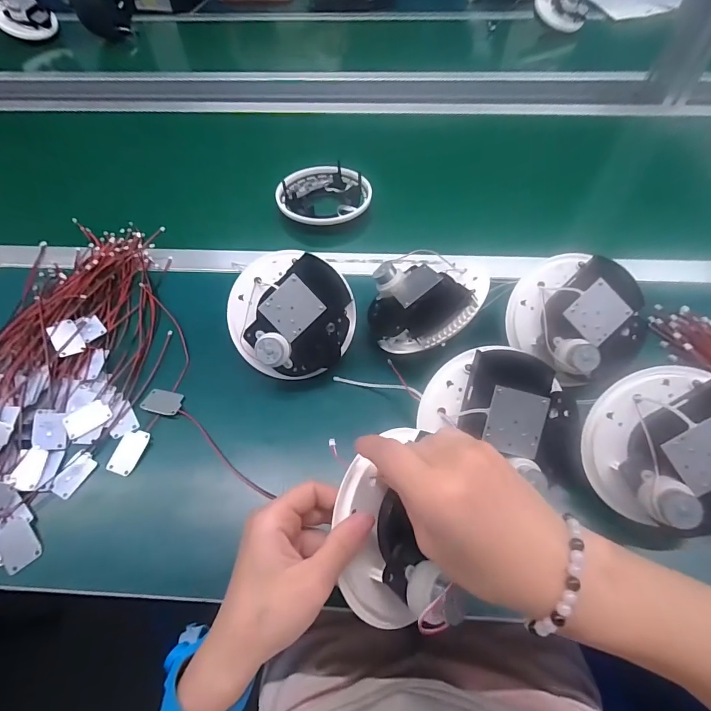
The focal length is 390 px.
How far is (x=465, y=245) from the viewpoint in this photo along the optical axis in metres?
1.192

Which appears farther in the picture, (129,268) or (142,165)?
(142,165)

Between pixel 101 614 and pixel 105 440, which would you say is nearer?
pixel 105 440

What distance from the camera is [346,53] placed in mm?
1455

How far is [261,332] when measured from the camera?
37.0cm

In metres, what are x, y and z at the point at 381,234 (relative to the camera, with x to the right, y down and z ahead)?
(0.083, -0.385, 1.241)

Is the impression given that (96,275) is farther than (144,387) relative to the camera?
Yes

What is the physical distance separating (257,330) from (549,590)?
0.981 ft

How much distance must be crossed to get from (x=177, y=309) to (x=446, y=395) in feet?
1.050

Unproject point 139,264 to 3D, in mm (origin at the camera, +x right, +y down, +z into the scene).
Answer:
(-272, -115, 492)

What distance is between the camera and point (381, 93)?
1.034 metres

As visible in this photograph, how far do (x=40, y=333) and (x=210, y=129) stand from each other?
0.821m

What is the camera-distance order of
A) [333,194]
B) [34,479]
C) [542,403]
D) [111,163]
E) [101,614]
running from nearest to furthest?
[542,403] → [34,479] → [333,194] → [101,614] → [111,163]

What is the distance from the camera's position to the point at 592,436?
317 mm

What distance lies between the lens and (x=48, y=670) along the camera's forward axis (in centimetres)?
80.8

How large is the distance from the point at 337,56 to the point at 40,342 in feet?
5.104

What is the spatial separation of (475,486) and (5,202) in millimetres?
1587

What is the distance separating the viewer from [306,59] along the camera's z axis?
1470 millimetres

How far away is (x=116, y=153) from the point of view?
98.0 cm

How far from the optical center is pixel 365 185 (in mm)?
557

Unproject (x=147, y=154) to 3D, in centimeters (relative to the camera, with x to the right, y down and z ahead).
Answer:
(-52.2, -50.4, 98.0)

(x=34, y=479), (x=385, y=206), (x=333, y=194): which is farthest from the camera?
(x=385, y=206)

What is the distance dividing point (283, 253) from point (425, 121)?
2.938 feet
